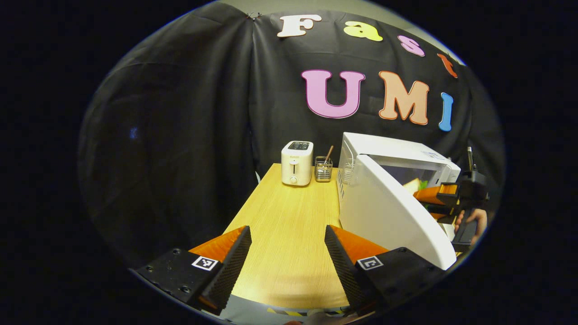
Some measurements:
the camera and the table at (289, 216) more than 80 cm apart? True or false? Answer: False.
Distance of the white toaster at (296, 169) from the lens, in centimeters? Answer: 55.3 cm.
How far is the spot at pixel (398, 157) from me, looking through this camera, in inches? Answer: 11.0 in.
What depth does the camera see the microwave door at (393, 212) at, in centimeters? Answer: 16.5 cm.
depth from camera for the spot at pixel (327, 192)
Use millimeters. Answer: 550 mm.
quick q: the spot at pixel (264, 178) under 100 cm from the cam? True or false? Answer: True.
